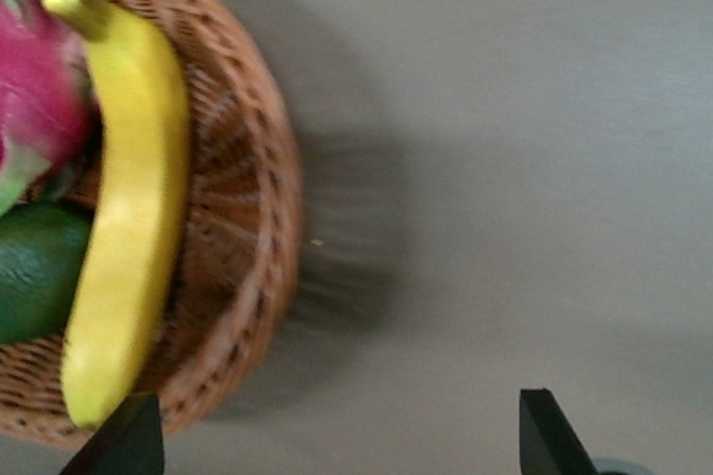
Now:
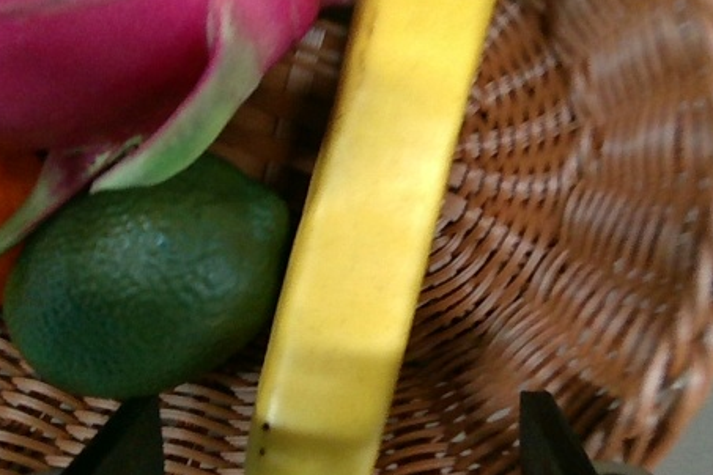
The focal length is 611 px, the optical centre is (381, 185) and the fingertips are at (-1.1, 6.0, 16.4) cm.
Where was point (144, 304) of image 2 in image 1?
[5, 285]
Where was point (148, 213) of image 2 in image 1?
[3, 237]
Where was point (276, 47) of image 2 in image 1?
[49, 145]
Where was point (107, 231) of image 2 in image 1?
out of view
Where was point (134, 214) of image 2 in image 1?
out of view
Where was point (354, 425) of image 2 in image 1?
[115, 335]
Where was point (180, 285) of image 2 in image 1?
[22, 273]
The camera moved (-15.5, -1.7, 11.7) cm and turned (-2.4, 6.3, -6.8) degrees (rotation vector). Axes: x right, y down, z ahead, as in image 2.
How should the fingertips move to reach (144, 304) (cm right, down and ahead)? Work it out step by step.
Same point in image 1: (5, 285)
Lens distortion: small
With the camera's turn undone = (5, 285) rotated by (2.4, -6.3, 6.8) degrees = (-101, 213)
Parallax in x = -101 - 144 = -245 px
Pixels from centre = -101 - 381 = -482 px
Depth = (focal length * move right - pixels from centre * move ahead) / parallax = (611 * (-15.5) - (-482) * 11.7) / (-245) = (-9470.5 - (-5639.4)) / (-245) = -3831.1 / (-245) = 15.6 cm
Right of the camera = (x - centre x) * depth / focal length = (144 - 381) * 15.6 / 611 = -6.1 cm
Down from the camera = (y - centre y) * depth / focal length = (304 - 185) * 15.6 / 611 = 3.0 cm
From the fingertips = (right, down, depth) - fingertips = (-6.1, 3.0, 15.6) - (-1.1, 6.0, 16.4) = (-5.0, -3.0, -0.8) cm
Would the fingertips close on that exact spot? no
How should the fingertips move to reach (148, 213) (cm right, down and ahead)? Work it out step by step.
Same point in image 1: (3, 237)
Lens distortion: small
With the camera's turn undone = (3, 237) rotated by (2.4, -6.3, 6.8) degrees = (-99, 162)
Parallax in x = -99 - 148 = -247 px
Pixels from centre = -99 - 381 = -480 px
Depth = (focal length * move right - pixels from centre * move ahead) / parallax = (611 * (-15.5) - (-480) * 11.7) / (-247) = (-9470.5 - (-5616)) / (-247) = -3854.5 / (-247) = 15.6 cm
Right of the camera = (x - centre x) * depth / focal length = (148 - 381) * 15.6 / 611 = -5.9 cm
Down from the camera = (y - centre y) * depth / focal length = (213 - 185) * 15.6 / 611 = 0.7 cm
From the fingertips = (right, down, depth) - fingertips = (-5.9, 0.7, 15.6) - (-1.1, 6.0, 16.4) = (-4.8, -5.3, -0.8) cm
Would the fingertips close on that exact spot? no
